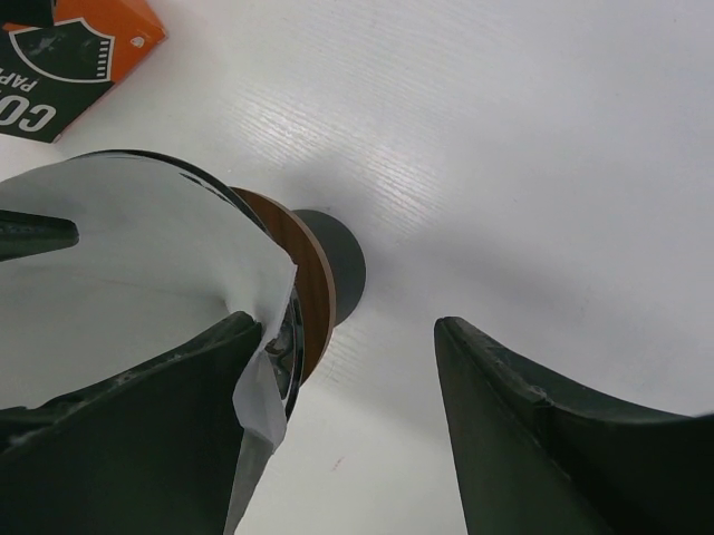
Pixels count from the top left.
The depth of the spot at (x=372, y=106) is three hundred seven millimetres.
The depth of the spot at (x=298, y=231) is one hundred eighty-three millimetres.
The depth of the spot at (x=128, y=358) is one hundred fifty millimetres.
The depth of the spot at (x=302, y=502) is three hundred forty millimetres.
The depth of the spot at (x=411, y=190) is three hundred seven millimetres.
